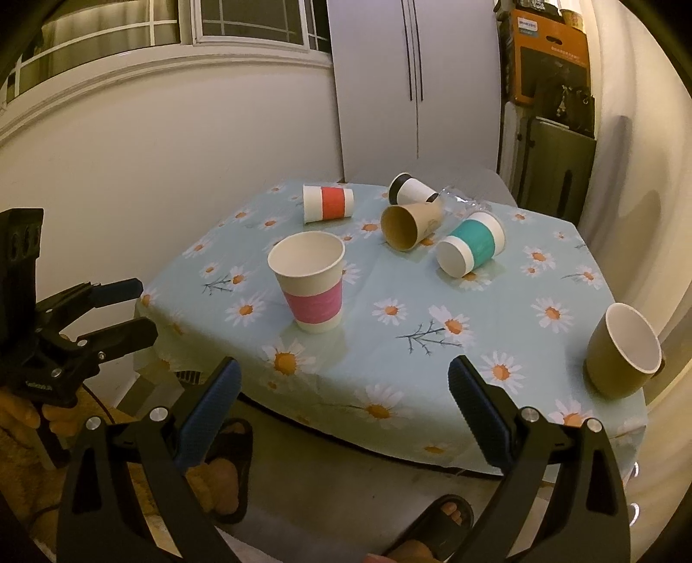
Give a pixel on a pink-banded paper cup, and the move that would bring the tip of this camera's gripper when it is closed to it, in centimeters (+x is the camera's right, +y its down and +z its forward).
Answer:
(312, 282), offset (-2.8, -4.2, 10.1)

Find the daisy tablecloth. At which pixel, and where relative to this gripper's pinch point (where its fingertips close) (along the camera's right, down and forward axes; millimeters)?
[432, 346], offset (91, 24, 130)

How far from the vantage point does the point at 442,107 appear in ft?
3.870

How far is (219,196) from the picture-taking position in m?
0.861

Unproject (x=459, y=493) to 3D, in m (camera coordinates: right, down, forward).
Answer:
(0.259, 0.457, 0.419)

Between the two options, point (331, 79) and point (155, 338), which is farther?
point (331, 79)

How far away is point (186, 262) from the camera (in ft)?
1.434

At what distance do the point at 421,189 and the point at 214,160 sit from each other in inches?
29.22

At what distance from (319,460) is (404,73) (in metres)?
1.777

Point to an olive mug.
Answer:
(623, 351)

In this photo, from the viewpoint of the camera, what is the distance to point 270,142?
103.0cm

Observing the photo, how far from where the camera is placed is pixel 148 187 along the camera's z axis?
581 millimetres

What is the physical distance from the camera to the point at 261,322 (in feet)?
1.009

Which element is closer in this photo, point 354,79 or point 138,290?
point 138,290

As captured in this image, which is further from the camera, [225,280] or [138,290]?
[225,280]

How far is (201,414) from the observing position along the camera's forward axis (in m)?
0.072

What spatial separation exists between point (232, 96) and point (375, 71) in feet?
3.024

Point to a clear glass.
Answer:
[460,199]

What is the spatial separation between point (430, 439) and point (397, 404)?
0.192ft

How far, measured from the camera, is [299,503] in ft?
1.455

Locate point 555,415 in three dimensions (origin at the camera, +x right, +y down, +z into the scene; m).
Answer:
(0.202, 0.121, 0.171)
